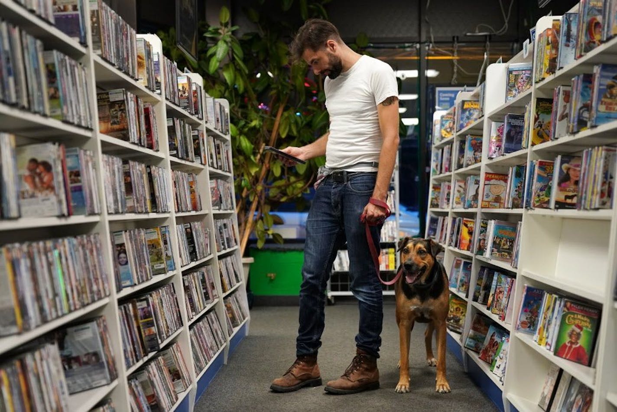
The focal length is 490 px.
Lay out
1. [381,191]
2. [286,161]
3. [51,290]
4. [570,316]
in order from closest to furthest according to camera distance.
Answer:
[51,290], [570,316], [381,191], [286,161]

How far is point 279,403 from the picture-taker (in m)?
2.38

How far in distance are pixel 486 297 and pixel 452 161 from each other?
4.46 ft

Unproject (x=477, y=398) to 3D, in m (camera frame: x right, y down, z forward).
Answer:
(0.85, 0.97, 2.48)

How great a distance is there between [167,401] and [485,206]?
1.94m

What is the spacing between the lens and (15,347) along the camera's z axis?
1220 millimetres

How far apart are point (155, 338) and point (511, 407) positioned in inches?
60.7

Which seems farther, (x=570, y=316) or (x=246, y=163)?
(x=246, y=163)

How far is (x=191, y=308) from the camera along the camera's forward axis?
8.38ft

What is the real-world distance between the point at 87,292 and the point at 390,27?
188 inches

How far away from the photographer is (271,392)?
253 centimetres

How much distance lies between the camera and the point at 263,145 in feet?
16.2

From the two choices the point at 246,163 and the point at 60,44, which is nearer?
the point at 60,44

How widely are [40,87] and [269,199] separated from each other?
151 inches

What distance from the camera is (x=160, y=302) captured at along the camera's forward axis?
2.12 metres

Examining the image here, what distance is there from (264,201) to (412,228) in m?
1.72

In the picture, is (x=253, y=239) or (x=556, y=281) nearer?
(x=556, y=281)

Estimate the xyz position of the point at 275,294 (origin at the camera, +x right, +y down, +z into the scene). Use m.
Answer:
(-0.34, 0.90, 5.02)

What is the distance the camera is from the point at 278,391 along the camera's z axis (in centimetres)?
252

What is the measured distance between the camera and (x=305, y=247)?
2605 mm

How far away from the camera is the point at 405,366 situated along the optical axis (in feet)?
8.39

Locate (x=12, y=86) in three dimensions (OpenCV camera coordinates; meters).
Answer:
(-0.69, -0.28, 1.15)

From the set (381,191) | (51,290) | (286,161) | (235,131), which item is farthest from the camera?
(235,131)
